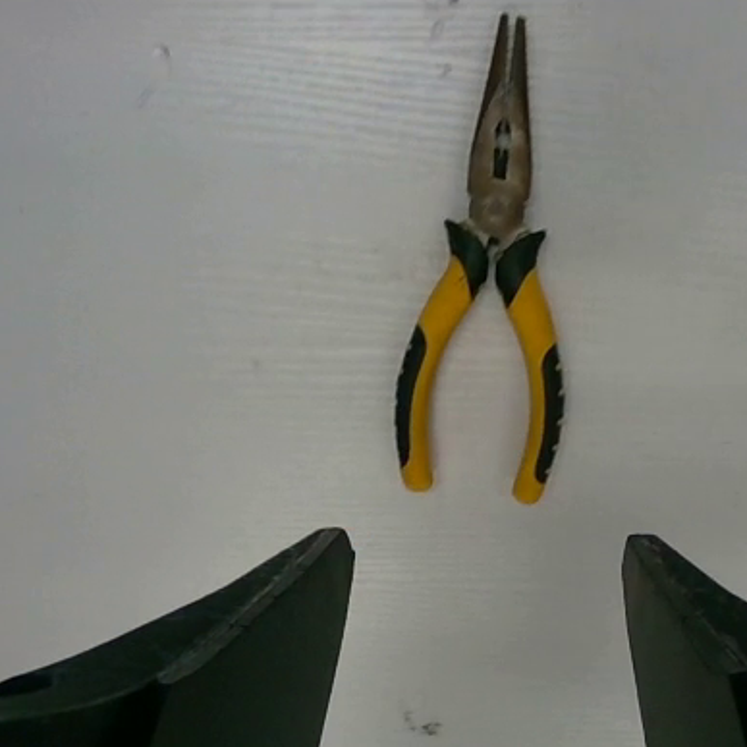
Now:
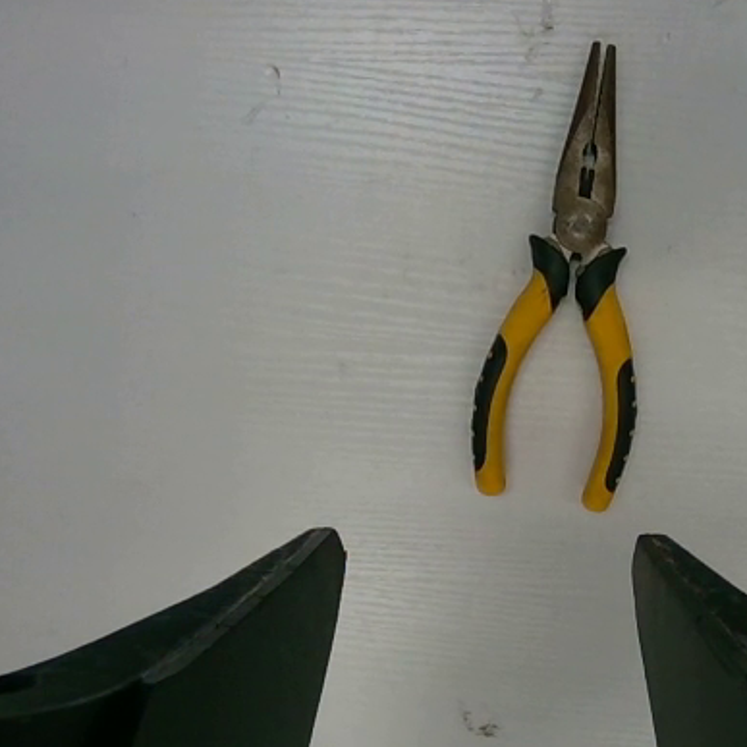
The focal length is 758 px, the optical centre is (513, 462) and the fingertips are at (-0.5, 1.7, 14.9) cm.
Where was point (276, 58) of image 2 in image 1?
[165, 37]
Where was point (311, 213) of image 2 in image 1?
[214, 203]
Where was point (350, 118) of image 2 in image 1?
[249, 100]
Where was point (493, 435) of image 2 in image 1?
[416, 429]
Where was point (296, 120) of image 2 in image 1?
[191, 104]
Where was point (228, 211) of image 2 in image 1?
[125, 203]
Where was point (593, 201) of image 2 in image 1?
[508, 182]
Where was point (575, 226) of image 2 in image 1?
[491, 209]
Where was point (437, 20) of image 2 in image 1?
out of view
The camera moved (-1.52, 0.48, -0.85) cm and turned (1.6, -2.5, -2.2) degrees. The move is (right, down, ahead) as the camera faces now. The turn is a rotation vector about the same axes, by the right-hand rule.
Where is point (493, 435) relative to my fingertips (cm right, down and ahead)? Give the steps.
Match in image 1: (416, 429)
Lens distortion: small
Corrected for the turn = (416, 429) rotated by (-1.6, 2.5, 2.2) degrees = (450, 447)
Disparity in x = 450 − 493 = -43 px
Pixels from centre = 450 − 513 = -63 px
Depth = (focal length × move right − pixels from centre × move ahead) / disparity = (758 × (-1.52) − (-63) × (-0.85)) / (-43) = (-1152.16 − 53.55) / (-43) = -1205.71 / (-43) = 28.0 cm
Right of the camera = (x − centre x) × depth / focal length = (493 − 513) × 28.0 / 758 = -0.7 cm
Down from the camera = (y − centre y) × depth / focal length = (435 − 462) × 28.0 / 758 = -1.0 cm
From the fingertips = (right, down, depth) − fingertips = (-0.7, -1.0, 28.0) − (-0.5, 1.7, 14.9) = (-0.2, -2.7, 13.1) cm
Between the fingers? no
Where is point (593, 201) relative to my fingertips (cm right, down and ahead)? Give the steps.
Match in image 1: (508, 182)
Lens distortion: small
Corrected for the turn = (508, 182) rotated by (-1.6, 2.5, 2.2) degrees = (551, 206)
Disparity in x = 551 − 593 = -42 px
Pixels from centre = 551 − 513 = 38 px
Depth = (focal length × move right − pixels from centre × move ahead) / disparity = (758 × (-1.52) − 38 × (-0.85)) / (-42) = (-1152.16 − (-32.3)) / (-42) = -1119.86 / (-42) = 26.7 cm
Right of the camera = (x − centre x) × depth / focal length = (593 − 513) × 26.7 / 758 = 2.8 cm
Down from the camera = (y − centre y) × depth / focal length = (201 − 462) × 26.7 / 758 = -9.2 cm
From the fingertips = (right, down, depth) − fingertips = (2.8, -9.2, 26.7) − (-0.5, 1.7, 14.9) = (3.3, -10.9, 11.8) cm
Between the fingers? no
